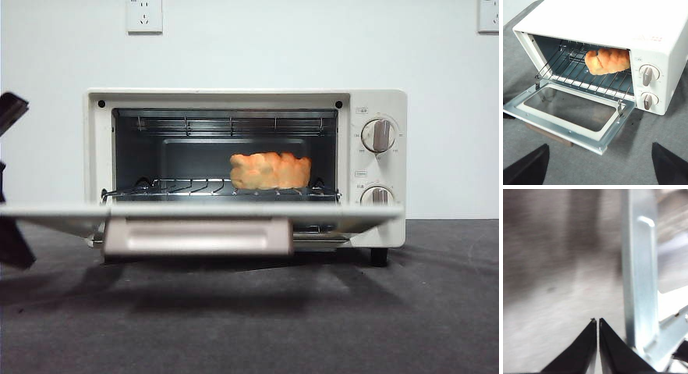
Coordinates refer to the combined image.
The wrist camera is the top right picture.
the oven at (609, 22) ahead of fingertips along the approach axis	0.309 meters
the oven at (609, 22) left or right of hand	right
